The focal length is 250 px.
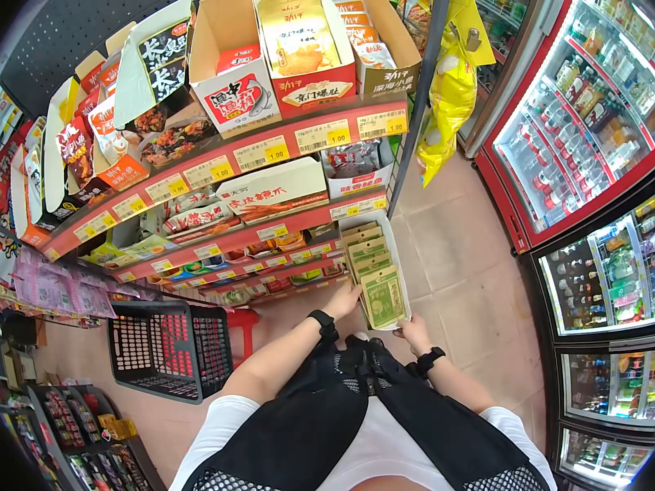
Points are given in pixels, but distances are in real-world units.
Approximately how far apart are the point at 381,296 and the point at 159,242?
0.492 m

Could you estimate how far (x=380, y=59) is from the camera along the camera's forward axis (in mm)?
252

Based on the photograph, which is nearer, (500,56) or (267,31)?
(267,31)

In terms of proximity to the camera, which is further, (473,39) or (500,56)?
(500,56)

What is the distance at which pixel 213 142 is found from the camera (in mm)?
243

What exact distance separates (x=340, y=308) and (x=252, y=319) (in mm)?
963

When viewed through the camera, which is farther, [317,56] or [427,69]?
[317,56]

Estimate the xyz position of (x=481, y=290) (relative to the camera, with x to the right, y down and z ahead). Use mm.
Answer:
(917, 284, 1291)

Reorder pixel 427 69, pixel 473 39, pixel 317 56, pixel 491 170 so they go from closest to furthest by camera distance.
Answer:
pixel 473 39, pixel 427 69, pixel 317 56, pixel 491 170

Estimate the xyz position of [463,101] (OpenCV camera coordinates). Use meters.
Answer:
(0.135, -0.141, 0.194)

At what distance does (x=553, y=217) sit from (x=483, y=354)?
88.3cm

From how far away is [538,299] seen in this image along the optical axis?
3.645 feet

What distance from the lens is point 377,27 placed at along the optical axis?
9.57 inches

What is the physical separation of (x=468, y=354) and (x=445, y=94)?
1440 millimetres

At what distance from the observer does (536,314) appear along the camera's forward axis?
113.2cm

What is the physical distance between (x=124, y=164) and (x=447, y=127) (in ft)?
1.241

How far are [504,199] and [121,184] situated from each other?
1.730 meters

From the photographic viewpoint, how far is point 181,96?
17.1 cm

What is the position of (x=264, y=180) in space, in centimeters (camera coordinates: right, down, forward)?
(-9.4, -9.5, 36.1)

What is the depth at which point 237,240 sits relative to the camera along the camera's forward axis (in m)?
0.508

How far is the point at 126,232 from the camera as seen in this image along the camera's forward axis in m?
0.436

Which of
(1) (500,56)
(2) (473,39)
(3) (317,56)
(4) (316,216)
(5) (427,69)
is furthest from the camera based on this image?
(1) (500,56)

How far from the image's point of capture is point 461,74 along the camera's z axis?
0.158 meters
